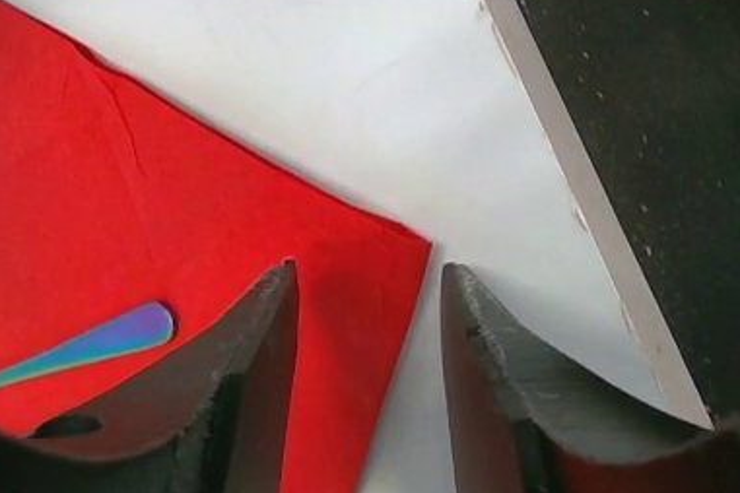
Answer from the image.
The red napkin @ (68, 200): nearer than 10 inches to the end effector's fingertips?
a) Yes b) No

a

